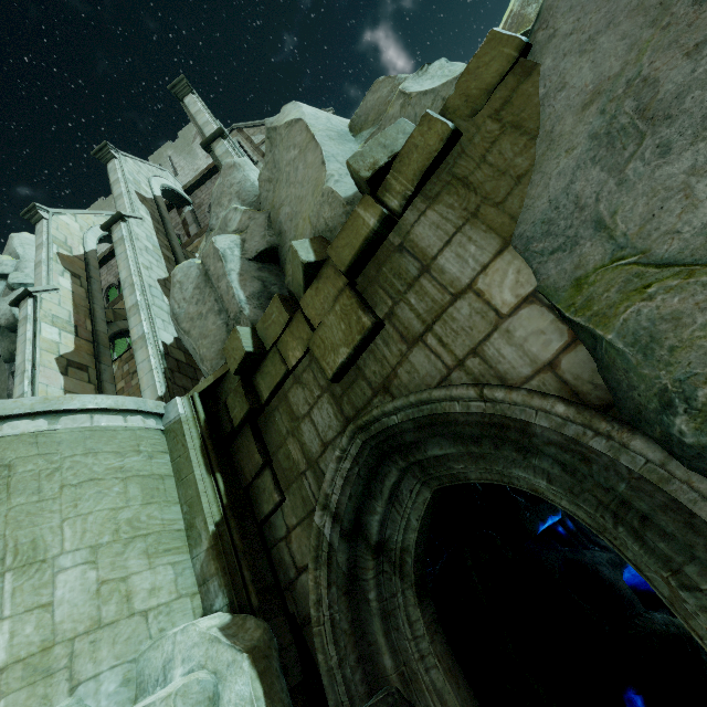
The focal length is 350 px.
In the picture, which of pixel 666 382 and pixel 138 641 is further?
pixel 138 641

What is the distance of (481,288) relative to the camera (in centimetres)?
322

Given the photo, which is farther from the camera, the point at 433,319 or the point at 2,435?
the point at 2,435

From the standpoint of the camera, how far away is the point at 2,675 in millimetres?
2910

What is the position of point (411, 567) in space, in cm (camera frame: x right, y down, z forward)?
(68, 249, 412)

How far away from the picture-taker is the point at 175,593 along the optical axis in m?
3.95

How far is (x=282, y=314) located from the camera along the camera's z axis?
5051 mm

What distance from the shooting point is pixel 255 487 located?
512 cm

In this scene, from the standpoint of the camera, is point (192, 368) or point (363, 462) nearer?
point (363, 462)

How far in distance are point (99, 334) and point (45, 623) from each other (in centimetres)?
1307

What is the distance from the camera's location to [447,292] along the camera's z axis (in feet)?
11.3

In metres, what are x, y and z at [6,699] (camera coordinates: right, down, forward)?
(-2.78, 2.77, 2.82)

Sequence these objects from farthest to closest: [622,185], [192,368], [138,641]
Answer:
[192,368] > [138,641] > [622,185]

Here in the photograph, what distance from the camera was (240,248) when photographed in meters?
6.59

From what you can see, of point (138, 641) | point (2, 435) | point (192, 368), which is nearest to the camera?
point (138, 641)

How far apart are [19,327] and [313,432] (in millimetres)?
12729

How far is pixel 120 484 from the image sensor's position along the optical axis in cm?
439

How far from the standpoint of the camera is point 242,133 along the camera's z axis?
22.3 metres

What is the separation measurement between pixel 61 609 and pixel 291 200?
240 inches

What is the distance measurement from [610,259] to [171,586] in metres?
5.25

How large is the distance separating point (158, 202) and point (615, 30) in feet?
58.2

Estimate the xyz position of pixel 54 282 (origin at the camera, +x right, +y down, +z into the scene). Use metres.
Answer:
(-11.51, -2.74, 13.62)

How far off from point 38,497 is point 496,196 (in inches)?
223
